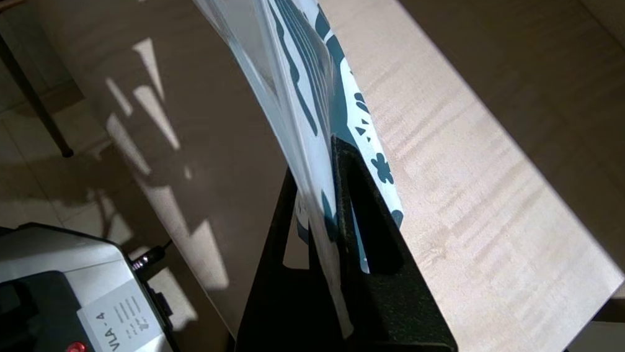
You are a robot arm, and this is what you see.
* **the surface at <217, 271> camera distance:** 21 cm.
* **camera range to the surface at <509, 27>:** 30 cm.
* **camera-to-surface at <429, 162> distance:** 25 cm.
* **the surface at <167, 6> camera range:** 24 cm.
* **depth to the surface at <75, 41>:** 23 cm.
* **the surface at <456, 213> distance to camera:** 24 cm.
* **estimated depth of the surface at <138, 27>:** 23 cm.
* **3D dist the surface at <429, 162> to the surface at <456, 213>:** 3 cm.
